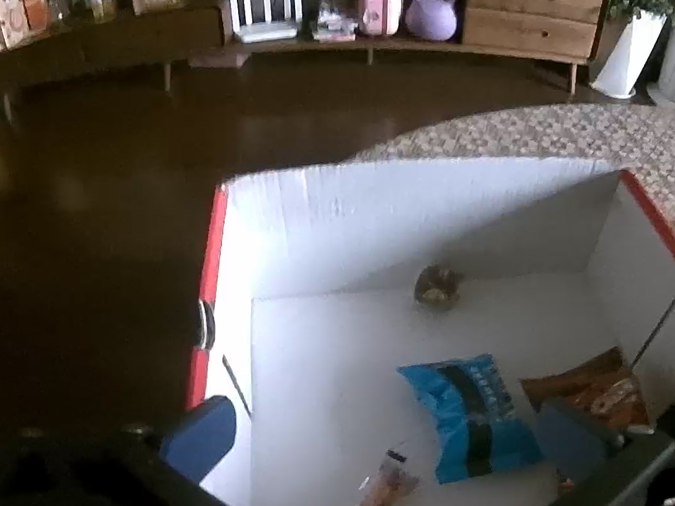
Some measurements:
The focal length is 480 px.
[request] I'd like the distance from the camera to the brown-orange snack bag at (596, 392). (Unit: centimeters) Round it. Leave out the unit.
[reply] 25
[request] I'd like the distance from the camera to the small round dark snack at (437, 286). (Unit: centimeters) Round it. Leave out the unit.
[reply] 33
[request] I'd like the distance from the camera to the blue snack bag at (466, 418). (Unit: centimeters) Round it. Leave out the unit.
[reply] 25
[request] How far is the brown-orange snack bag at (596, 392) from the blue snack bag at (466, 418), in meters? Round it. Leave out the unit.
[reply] 0.07
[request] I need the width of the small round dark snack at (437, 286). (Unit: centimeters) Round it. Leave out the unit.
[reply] 3
